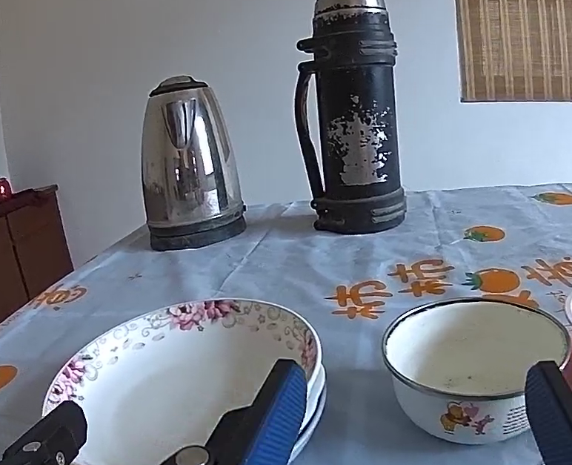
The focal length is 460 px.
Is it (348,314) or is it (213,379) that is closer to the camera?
(213,379)

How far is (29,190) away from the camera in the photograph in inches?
90.38

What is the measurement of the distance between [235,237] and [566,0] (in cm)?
178.0

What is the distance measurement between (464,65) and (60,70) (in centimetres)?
206.8

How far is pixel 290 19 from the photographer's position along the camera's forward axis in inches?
70.96

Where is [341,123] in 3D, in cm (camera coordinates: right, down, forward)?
(6.9, -14.2, 58.3)

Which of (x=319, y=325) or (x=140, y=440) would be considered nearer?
(x=140, y=440)

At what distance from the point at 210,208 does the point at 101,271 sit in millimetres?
190

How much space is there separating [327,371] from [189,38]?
6.445 ft

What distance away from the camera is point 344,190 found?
0.609m

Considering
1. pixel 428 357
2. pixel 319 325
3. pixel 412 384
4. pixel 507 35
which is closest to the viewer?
pixel 412 384

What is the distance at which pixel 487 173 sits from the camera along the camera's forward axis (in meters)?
1.781

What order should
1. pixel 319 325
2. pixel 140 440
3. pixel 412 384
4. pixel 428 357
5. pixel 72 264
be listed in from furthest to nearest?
pixel 72 264
pixel 319 325
pixel 428 357
pixel 140 440
pixel 412 384

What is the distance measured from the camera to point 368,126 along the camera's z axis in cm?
57.7

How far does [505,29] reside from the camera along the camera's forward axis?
1.617m

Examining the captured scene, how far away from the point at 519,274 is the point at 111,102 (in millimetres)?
2191

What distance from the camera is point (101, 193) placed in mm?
2311

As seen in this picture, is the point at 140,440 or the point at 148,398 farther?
the point at 148,398

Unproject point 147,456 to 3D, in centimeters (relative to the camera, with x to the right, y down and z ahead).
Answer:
(-8.6, 12.1, 22.8)

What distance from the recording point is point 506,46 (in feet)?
5.375

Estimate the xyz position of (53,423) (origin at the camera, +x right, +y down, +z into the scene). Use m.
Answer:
(-0.092, 0.067, 0.145)

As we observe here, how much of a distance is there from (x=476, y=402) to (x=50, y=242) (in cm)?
258.2

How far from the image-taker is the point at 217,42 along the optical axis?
1.912 metres
